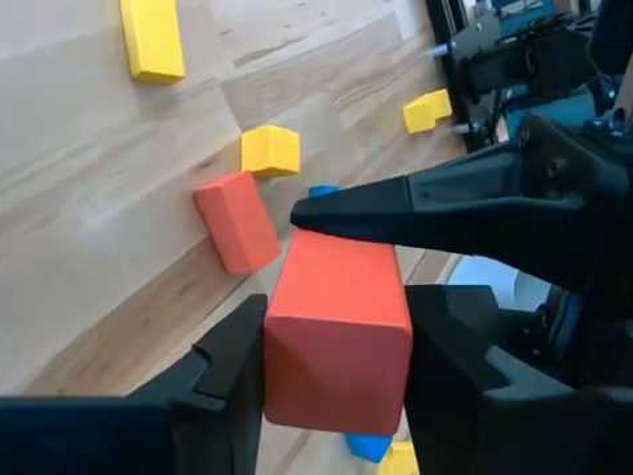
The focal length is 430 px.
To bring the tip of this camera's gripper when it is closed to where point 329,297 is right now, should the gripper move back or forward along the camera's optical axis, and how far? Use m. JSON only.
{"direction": "back", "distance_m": 0.017}

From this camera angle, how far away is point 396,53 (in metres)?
0.489

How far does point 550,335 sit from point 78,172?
0.753 ft

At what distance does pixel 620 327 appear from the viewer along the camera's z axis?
118 millimetres

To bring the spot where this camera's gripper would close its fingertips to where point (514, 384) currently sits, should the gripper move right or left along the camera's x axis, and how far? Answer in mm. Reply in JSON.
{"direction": "right", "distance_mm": 26}

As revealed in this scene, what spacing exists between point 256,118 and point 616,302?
0.261m

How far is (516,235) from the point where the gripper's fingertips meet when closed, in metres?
0.052

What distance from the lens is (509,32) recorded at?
62.7 centimetres

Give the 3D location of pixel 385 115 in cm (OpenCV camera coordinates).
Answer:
(7.3, -13.1, 46.5)

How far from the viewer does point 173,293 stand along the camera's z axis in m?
0.261

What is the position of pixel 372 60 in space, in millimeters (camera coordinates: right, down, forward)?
(57, -185, 450)

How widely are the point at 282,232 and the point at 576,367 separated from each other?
23.3 cm

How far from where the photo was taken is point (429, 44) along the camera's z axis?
0.555m

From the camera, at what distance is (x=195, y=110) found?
28.1 centimetres

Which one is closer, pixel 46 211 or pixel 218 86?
pixel 46 211

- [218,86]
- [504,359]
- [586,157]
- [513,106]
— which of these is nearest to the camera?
[504,359]

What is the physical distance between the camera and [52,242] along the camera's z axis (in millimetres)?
210

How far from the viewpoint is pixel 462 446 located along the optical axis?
6.7 centimetres

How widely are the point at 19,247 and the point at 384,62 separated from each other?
1.302 ft

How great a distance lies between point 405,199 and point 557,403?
0.083 m

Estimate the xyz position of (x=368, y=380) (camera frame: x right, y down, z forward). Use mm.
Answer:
(11, 29, 88)

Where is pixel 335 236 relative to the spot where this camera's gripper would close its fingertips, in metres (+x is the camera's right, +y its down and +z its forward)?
(0.002, -0.020, 0.018)

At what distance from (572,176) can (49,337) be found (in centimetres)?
23.0

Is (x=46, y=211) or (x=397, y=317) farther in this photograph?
(x=46, y=211)

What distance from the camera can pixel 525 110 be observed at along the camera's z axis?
22.34 inches

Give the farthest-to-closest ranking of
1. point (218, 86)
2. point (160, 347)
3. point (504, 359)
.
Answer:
point (218, 86) > point (160, 347) > point (504, 359)

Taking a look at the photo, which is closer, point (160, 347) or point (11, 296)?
point (11, 296)
